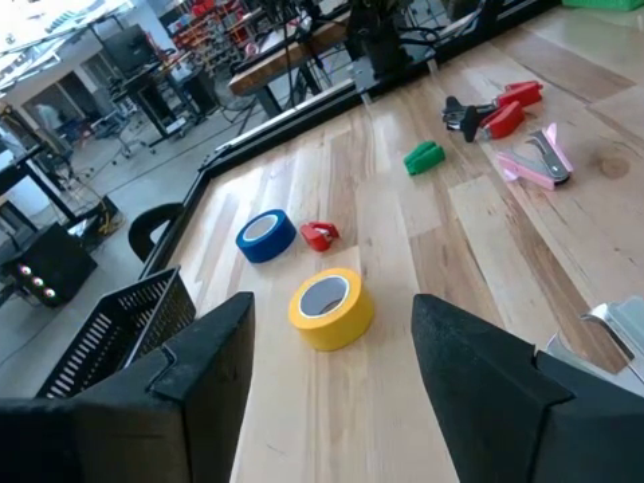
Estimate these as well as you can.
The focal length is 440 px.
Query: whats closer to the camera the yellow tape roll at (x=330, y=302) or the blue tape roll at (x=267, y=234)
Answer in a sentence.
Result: Between the yellow tape roll at (x=330, y=302) and the blue tape roll at (x=267, y=234), the one more in the foreground is the yellow tape roll.
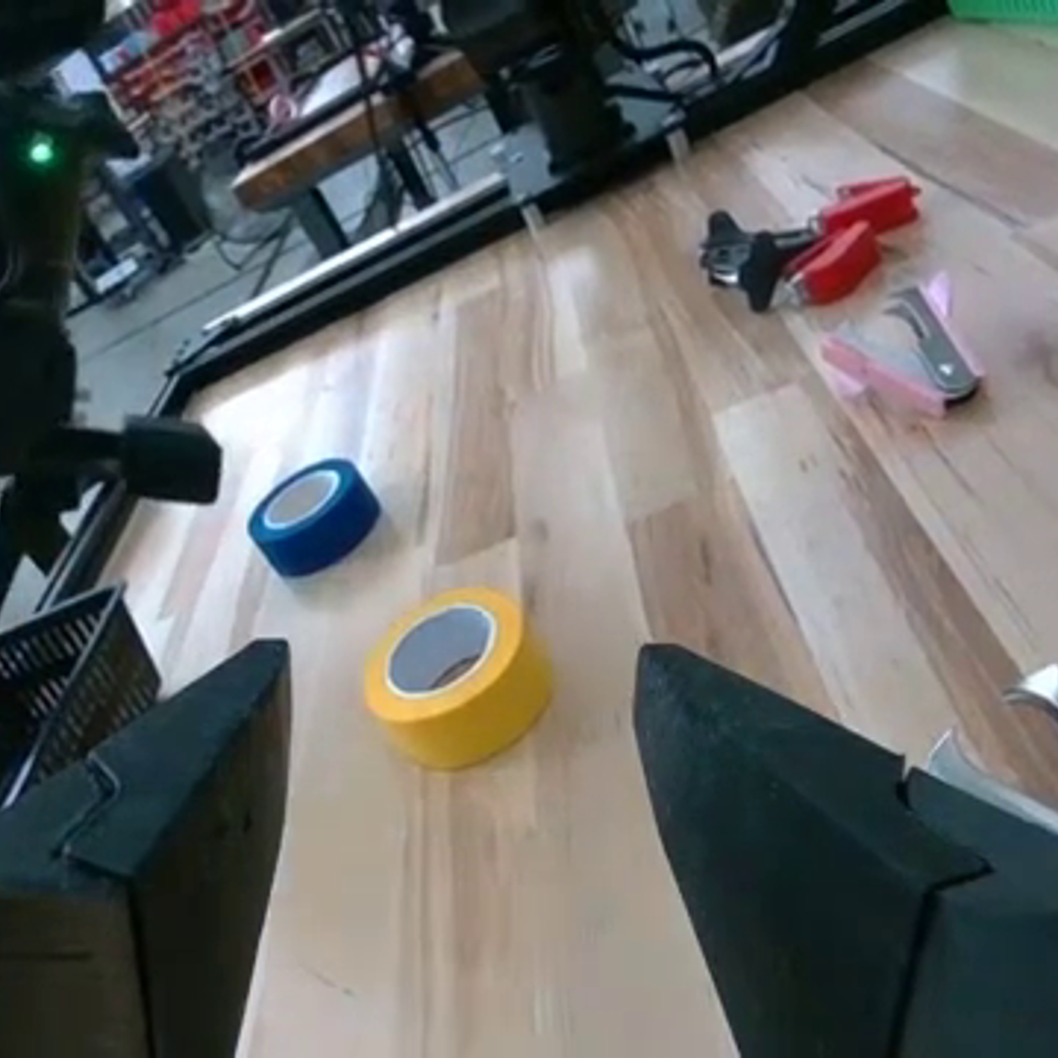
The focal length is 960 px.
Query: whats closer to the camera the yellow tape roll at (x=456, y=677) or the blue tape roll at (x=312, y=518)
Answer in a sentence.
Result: Between the yellow tape roll at (x=456, y=677) and the blue tape roll at (x=312, y=518), the one more in the foreground is the yellow tape roll.
